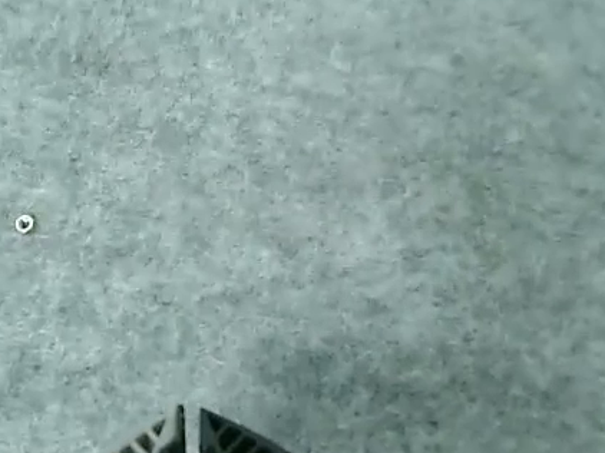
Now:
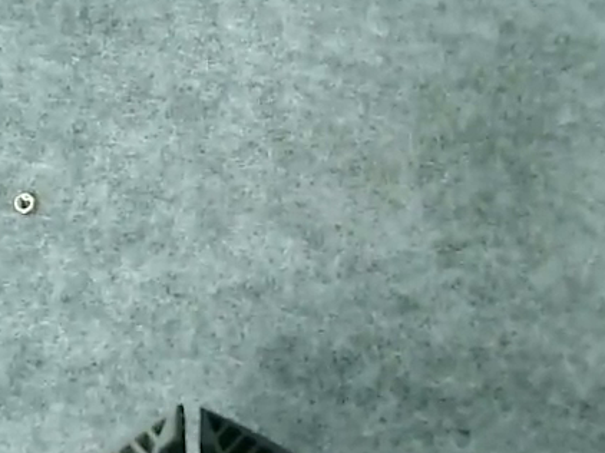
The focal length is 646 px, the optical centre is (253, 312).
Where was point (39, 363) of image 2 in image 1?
[36, 367]
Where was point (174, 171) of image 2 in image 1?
[160, 192]
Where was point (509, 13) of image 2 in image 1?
[458, 48]
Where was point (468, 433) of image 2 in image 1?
[436, 424]
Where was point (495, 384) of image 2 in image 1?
[460, 378]
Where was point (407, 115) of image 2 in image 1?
[370, 138]
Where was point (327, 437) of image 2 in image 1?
[305, 431]
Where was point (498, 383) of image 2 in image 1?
[463, 377]
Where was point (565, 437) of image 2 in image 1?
[527, 425]
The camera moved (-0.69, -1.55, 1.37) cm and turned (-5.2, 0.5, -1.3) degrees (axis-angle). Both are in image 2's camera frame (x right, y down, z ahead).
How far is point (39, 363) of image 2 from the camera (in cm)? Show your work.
In image 1: (36, 367)
Lens distortion: small
With the camera's turn undone = (36, 367) rotated by (5.2, -0.5, 1.3) degrees = (30, 303)
Disparity in y = 303 - 363 = -60 px
Pixels from centre = 303 - 312 = -9 px
Depth = (focal length · move down - pixels from centre · move ahead) / disparity = (646 · (-1.55) - (-9) · 1.37) / (-60) = (-1001.3 - (-12.33)) / (-60) = -988.97 / (-60) = 16.5 cm
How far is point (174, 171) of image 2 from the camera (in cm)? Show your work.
In image 1: (160, 192)
Lens distortion: small
With the camera's turn undone = (160, 192) rotated by (5.2, -0.5, 1.3) degrees = (156, 128)
Disparity in y = 128 - 171 = -43 px
Pixels from centre = 128 - 312 = -184 px
Depth = (focal length · move down - pixels from centre · move ahead) / disparity = (646 · (-1.55) - (-184) · 1.37) / (-43) = (-1001.3 - (-252.08)) / (-43) = -749.22 / (-43) = 17.4 cm
